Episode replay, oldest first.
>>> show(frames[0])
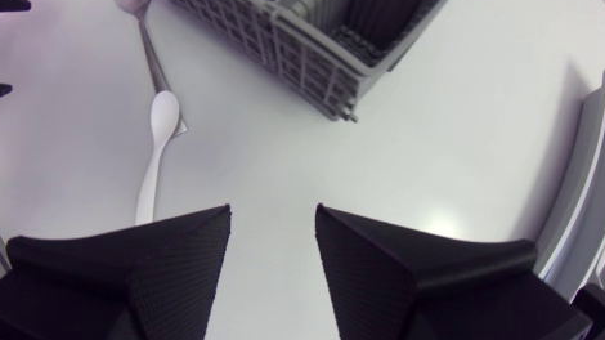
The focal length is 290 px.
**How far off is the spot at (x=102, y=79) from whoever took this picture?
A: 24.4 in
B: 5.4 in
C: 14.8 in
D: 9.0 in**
D: 9.0 in

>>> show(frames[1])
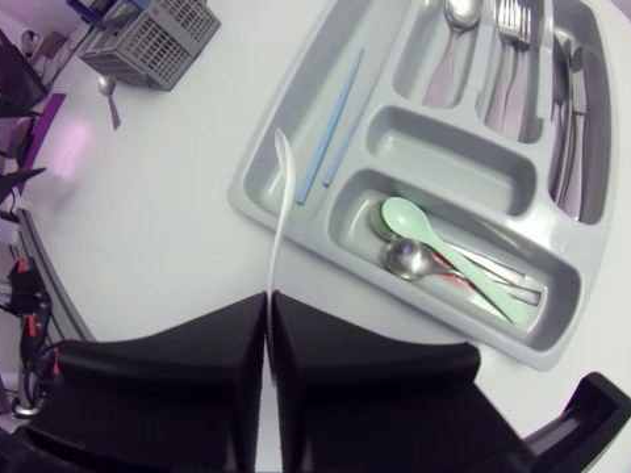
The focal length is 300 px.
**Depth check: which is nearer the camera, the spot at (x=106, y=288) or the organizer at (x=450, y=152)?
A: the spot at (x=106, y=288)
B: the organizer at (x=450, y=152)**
B: the organizer at (x=450, y=152)

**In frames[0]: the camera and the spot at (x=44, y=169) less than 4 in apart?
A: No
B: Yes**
A: No

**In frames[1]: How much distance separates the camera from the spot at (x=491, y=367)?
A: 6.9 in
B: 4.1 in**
A: 6.9 in

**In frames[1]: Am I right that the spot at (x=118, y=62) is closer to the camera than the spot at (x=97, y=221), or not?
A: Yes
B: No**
A: Yes

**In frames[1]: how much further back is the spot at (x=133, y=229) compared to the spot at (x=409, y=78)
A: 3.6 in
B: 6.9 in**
A: 3.6 in

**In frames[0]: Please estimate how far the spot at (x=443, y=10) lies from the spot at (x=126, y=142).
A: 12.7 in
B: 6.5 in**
A: 12.7 in

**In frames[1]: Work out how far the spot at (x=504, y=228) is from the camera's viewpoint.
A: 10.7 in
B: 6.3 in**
B: 6.3 in

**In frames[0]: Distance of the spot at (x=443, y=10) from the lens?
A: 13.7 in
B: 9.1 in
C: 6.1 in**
B: 9.1 in

